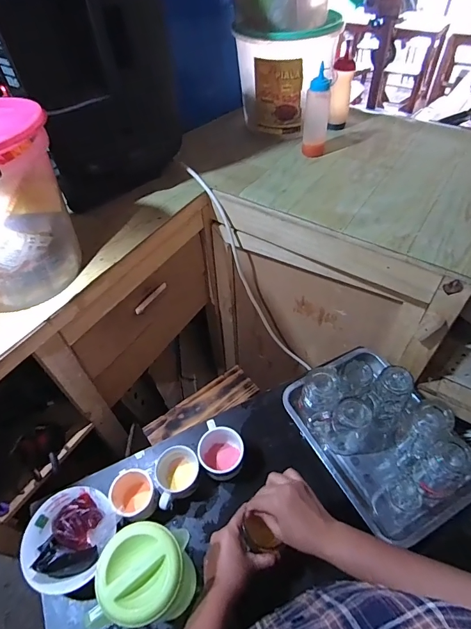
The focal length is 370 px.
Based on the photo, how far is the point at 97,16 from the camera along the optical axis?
0.60 metres

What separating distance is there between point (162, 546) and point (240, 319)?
2.405 feet

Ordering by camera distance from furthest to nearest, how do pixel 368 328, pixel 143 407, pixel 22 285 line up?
pixel 143 407 > pixel 368 328 > pixel 22 285

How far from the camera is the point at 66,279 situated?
0.66 m

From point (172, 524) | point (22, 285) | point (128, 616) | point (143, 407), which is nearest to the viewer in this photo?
point (128, 616)

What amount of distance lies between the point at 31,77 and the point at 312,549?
832 mm

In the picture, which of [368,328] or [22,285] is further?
[368,328]

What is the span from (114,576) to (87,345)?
1.353 ft

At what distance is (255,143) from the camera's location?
1001 mm

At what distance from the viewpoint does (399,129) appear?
1.01 m

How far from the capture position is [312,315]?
3.141 feet

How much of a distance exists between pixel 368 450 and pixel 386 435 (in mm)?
54

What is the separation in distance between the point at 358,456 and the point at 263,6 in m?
0.95

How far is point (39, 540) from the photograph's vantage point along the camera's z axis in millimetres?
647

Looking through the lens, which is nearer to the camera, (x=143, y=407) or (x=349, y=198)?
(x=349, y=198)

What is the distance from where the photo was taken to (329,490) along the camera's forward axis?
0.74 m

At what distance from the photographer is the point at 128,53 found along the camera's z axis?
658 millimetres

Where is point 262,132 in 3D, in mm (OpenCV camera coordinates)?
(73, -496, 1015)

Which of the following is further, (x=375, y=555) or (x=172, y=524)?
(x=172, y=524)

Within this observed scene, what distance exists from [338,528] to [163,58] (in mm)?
867

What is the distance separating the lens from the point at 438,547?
1135 mm

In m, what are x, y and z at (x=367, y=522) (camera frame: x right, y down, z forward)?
(0.229, 0.360, 0.644)

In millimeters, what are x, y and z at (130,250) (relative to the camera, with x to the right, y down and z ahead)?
(-206, -126, 732)
